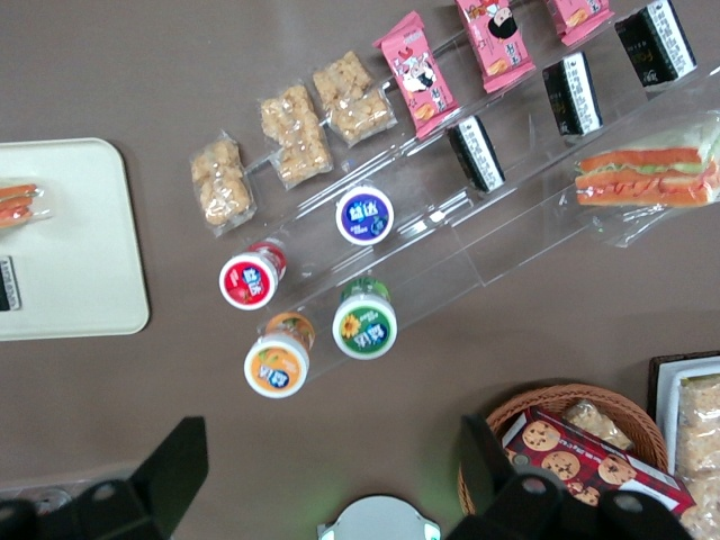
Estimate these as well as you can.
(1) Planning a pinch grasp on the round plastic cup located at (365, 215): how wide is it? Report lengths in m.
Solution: 0.054 meters.
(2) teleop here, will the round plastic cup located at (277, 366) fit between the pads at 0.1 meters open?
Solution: Yes.
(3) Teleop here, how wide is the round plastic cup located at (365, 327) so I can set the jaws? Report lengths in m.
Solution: 0.053 meters.
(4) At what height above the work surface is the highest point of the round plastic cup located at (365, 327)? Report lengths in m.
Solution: 0.233 meters.
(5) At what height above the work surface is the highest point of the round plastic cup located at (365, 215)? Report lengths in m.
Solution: 0.171 meters.
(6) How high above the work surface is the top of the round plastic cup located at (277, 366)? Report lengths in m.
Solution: 0.233 meters.
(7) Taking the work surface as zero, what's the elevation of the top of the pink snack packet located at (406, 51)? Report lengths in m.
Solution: 0.069 meters.
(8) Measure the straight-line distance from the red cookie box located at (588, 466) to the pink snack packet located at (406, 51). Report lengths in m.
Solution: 0.557 meters.
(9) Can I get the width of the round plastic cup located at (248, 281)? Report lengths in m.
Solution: 0.054 meters.
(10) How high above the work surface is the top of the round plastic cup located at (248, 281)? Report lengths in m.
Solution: 0.171 meters.
